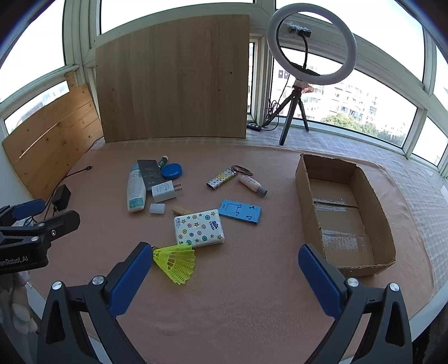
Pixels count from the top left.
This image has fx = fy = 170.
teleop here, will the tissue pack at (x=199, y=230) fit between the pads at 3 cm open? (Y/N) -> N
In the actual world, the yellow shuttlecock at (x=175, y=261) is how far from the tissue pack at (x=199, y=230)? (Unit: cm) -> approximately 6.4 cm
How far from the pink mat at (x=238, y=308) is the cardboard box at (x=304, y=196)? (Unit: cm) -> approximately 22.7 cm
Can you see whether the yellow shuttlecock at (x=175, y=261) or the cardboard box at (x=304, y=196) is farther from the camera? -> the cardboard box
